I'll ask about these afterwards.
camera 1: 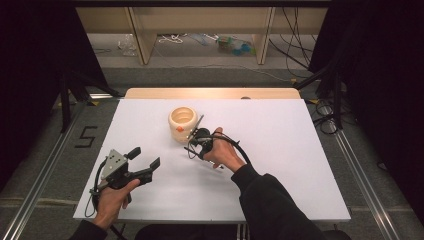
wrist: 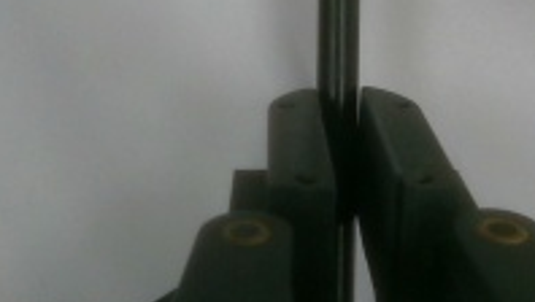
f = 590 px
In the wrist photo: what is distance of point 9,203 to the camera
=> 14 centimetres or so.
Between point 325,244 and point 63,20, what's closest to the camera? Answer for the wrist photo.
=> Going with point 325,244.
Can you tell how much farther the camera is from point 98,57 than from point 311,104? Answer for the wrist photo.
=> Point 98,57 is 4 centimetres farther back.
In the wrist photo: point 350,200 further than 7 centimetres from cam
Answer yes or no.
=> yes
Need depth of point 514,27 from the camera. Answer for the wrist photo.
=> About 13 centimetres.
